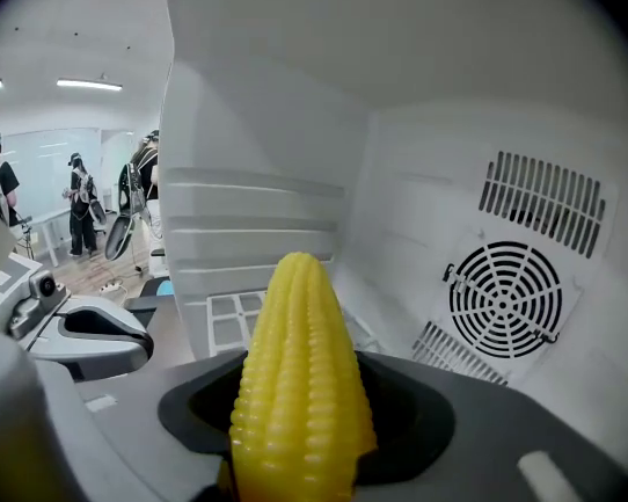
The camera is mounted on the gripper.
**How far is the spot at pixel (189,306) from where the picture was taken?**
0.158 meters

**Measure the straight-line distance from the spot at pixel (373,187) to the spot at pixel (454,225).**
0.095 meters

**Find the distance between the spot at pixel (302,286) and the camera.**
0.105 meters

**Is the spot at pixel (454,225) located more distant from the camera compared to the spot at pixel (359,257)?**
no

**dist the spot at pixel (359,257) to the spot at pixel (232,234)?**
0.145 meters

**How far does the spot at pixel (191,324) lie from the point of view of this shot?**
0.167 meters

